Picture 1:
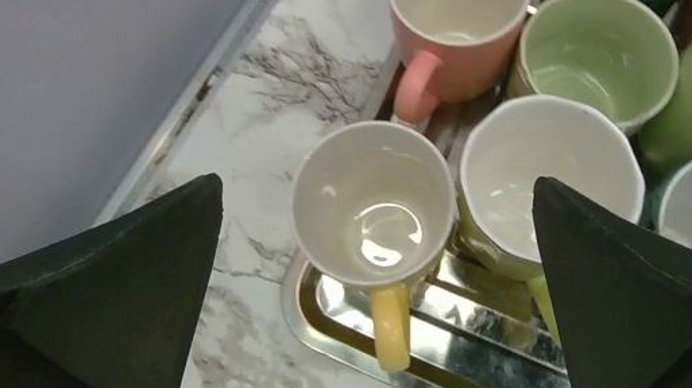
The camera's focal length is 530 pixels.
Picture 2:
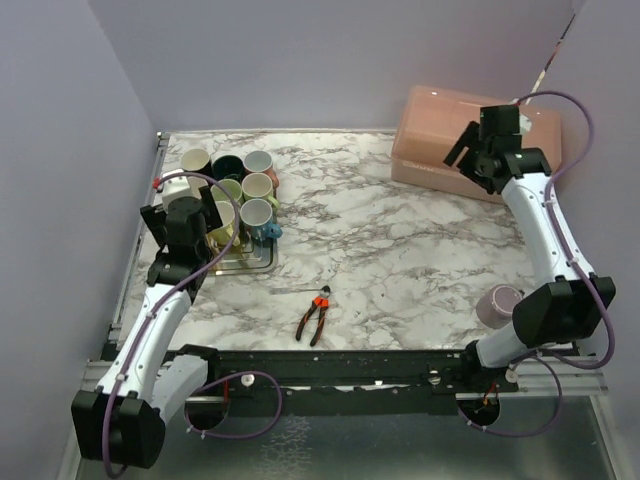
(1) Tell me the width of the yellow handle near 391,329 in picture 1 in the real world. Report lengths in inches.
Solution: 0.6
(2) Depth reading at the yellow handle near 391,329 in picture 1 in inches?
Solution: 9.3
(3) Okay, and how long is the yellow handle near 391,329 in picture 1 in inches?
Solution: 1.5
